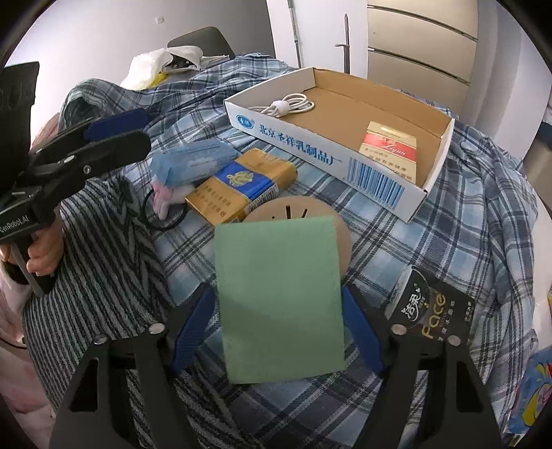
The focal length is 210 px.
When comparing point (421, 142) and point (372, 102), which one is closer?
point (421, 142)

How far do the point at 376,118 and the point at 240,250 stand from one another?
0.845ft

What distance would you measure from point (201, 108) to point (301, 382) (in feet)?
1.220

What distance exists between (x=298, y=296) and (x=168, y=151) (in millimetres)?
162

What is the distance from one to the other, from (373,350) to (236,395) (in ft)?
0.304

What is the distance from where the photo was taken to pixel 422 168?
0.595 ft

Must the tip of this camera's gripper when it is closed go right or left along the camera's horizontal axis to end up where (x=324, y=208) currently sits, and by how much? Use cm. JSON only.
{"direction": "right", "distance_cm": 3.4}

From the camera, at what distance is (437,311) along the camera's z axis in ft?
0.304

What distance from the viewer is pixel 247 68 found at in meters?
0.359

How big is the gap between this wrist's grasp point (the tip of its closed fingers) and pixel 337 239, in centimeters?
5.1

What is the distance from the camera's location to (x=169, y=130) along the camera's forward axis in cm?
26.9

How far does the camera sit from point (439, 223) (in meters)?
0.146

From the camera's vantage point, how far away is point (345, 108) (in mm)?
255

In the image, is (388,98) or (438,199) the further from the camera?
(388,98)

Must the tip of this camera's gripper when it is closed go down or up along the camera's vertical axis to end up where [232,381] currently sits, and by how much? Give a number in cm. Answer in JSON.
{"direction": "down", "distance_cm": 5.0}

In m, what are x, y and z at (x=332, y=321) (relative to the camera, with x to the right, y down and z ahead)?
(0.031, 0.050, 0.106)

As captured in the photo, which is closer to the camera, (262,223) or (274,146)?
(262,223)

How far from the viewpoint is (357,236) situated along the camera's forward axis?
0.153 meters

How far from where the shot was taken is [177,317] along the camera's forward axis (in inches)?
3.05

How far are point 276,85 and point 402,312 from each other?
0.312m

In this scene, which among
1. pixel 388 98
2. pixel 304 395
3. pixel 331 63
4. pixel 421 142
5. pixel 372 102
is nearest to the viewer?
pixel 304 395

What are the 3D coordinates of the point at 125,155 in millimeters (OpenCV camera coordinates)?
(-84, -42, 91)

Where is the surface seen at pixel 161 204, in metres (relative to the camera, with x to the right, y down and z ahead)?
(-0.105, -0.024, 0.175)

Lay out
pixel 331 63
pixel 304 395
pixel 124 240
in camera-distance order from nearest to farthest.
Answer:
pixel 304 395 < pixel 124 240 < pixel 331 63

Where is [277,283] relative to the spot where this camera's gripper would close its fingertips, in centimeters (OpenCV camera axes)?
(0.0, -0.9, -1.8)

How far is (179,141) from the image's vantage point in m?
0.265

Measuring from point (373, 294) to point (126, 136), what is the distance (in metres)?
0.179
